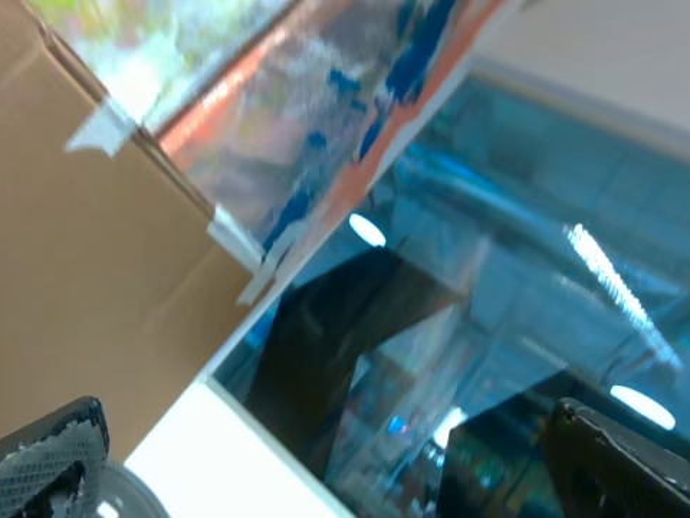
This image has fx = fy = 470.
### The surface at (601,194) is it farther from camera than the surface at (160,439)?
Yep

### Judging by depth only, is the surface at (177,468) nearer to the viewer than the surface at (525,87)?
Yep

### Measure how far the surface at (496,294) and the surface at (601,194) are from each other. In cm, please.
35.2 cm

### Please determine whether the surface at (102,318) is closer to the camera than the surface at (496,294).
Yep

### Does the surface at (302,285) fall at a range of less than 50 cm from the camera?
Nope

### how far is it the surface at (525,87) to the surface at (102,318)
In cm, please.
95.9 cm

